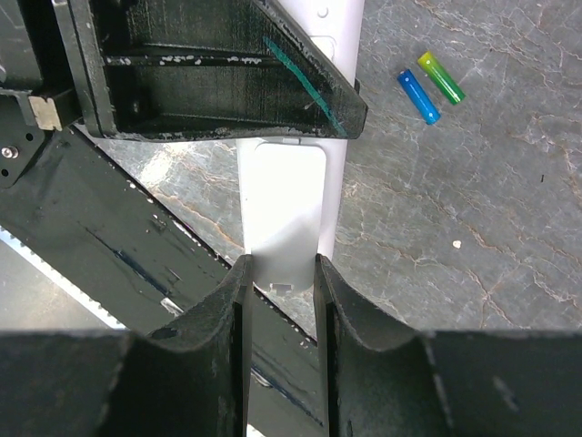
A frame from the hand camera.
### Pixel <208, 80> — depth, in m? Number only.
0.111

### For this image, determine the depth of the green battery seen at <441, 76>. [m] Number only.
0.249

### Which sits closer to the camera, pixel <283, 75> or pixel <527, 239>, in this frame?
pixel <283, 75>

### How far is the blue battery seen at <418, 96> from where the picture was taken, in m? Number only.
0.253

